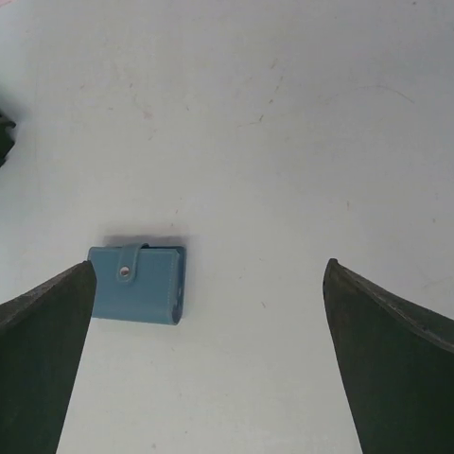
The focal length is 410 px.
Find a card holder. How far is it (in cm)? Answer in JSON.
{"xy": [139, 270], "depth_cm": 39.7}
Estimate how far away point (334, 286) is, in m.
0.136
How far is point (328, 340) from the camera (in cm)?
34.4
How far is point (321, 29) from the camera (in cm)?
41.3
